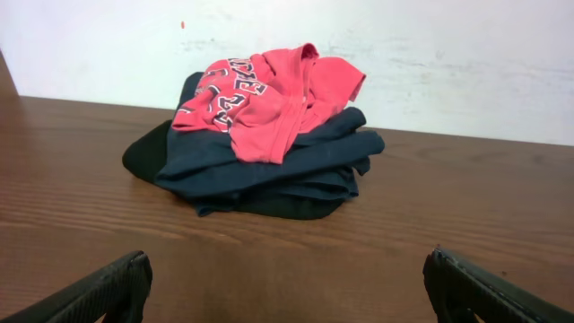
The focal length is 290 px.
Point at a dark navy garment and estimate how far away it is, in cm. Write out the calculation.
Pixel: (216, 180)
Edge pixels: (156, 176), (382, 149)
Size in the image = √((382 - 156)² + (176 - 149)²) = 228 px
True size ≈ 26.4 cm
Depth = focal length × true size / size in the image = 290 × 26.4 / 228 = 33.6 cm
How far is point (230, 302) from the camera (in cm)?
25.9
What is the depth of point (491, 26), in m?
0.522
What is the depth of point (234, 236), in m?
0.327
